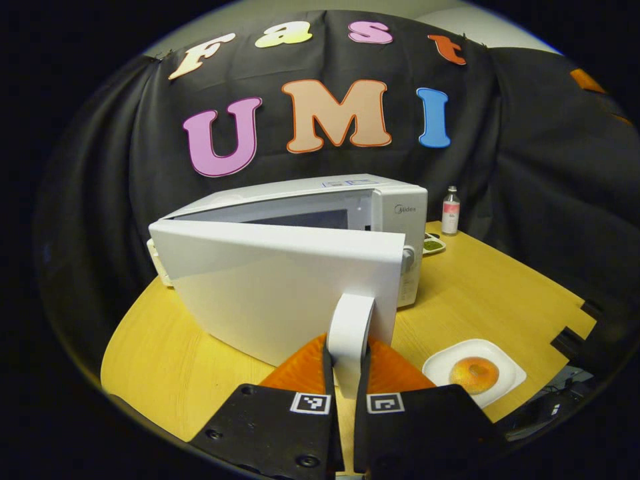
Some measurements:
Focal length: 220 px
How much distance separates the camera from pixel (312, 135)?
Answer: About 60.3 centimeters.
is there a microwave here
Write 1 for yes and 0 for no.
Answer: 1
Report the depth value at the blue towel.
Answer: Blue towel not found.
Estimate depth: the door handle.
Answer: About 10.2 centimeters.
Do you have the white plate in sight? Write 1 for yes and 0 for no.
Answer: 1
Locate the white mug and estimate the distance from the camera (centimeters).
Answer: Can't see any white mug.
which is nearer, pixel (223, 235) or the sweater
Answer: Not visible.
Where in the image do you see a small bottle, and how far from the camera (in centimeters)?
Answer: (451, 210), 57.9 centimeters
